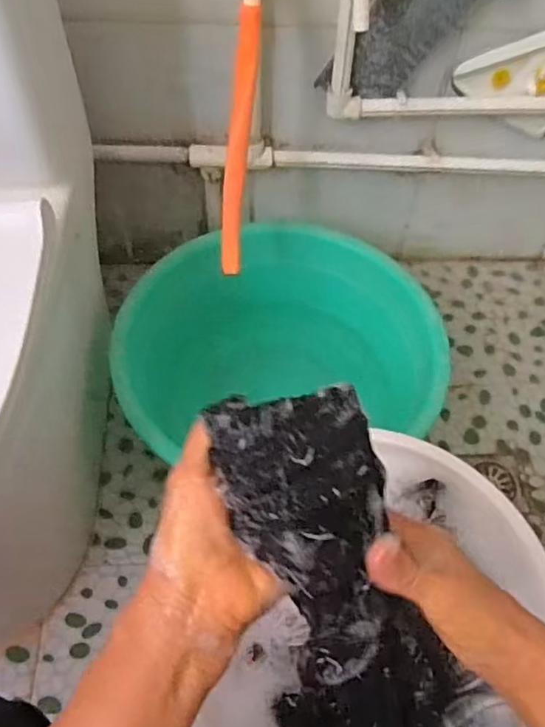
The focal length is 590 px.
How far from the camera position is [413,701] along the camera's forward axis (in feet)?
1.367

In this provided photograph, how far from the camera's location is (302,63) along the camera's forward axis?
0.913 m

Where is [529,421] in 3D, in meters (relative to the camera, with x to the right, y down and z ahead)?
(0.449, 0.104, 1.014)

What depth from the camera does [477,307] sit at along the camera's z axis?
3.785ft

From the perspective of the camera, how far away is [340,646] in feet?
1.107

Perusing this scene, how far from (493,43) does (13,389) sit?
800mm

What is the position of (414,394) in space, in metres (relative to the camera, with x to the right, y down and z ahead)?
(0.208, 0.048, 0.858)

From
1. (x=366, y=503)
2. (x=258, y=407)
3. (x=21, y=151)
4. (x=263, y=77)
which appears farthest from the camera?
(x=263, y=77)

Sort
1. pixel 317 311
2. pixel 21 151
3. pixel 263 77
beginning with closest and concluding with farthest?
pixel 21 151 → pixel 263 77 → pixel 317 311

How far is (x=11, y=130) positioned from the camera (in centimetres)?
65.6

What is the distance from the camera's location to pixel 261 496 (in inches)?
11.93

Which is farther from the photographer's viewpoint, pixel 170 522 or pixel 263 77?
pixel 263 77

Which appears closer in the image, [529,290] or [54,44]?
[54,44]

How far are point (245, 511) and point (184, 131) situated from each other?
82.2 centimetres

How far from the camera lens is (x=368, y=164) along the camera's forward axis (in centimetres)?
102.2

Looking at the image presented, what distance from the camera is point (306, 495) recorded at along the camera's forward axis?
0.306 m

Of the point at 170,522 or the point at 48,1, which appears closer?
the point at 170,522

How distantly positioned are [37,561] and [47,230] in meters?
0.436

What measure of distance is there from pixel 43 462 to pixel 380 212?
2.384ft

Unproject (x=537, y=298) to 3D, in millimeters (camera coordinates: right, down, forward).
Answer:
(525, -124, 1175)

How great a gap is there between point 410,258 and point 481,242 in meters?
0.140

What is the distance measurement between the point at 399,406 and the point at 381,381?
0.110 meters

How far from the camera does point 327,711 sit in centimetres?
43.1
